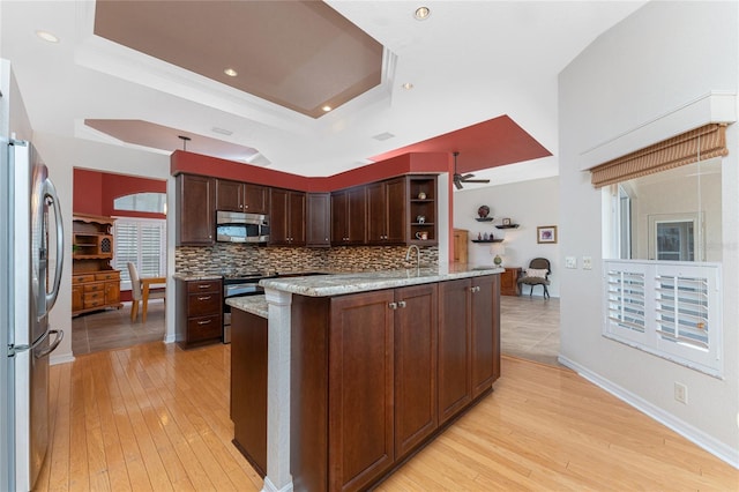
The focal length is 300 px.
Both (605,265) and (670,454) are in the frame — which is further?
(605,265)

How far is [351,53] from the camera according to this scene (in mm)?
3086

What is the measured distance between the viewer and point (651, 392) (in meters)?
2.20

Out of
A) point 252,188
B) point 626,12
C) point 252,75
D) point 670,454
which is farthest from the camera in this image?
point 252,188

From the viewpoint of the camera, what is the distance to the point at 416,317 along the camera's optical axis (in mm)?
1723

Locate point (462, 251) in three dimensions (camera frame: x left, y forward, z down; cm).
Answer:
(-265, 866, 15)

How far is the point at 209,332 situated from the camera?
3877 millimetres

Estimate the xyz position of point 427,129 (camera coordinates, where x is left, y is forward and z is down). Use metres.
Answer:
(-0.84, 4.41, -1.68)

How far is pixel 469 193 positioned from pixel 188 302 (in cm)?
770

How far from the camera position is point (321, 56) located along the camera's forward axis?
3105mm

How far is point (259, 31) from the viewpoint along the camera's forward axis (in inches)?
108

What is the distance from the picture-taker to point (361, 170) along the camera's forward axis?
16.0 ft

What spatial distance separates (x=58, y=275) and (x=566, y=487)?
2.95 metres

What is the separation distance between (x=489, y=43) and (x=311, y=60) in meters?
1.74

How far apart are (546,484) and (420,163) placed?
361 cm

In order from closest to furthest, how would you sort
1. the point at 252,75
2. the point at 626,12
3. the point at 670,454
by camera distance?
the point at 670,454 < the point at 626,12 < the point at 252,75

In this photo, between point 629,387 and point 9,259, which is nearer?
point 9,259

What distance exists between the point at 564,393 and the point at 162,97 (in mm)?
4941

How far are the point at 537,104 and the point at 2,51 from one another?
17.1ft

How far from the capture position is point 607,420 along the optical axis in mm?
2135

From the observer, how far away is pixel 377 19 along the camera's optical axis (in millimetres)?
2305

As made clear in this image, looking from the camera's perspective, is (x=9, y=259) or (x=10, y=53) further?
(x=10, y=53)

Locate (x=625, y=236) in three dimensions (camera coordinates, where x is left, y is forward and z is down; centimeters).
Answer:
(-214, 255, -8)
